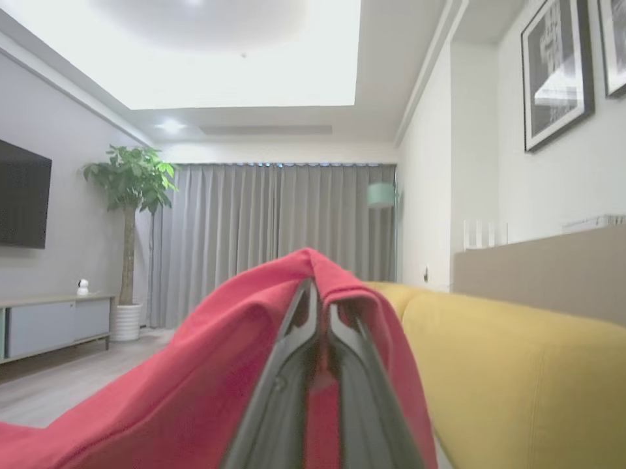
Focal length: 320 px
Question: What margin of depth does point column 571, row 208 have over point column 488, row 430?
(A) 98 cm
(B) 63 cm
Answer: B

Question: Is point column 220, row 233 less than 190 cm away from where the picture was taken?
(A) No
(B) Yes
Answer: A

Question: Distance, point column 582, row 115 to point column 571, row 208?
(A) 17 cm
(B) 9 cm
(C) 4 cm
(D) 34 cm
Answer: D

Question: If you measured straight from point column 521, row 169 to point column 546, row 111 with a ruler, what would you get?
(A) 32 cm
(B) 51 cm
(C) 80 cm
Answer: A

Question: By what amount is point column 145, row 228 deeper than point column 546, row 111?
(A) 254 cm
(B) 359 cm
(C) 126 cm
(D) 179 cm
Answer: A

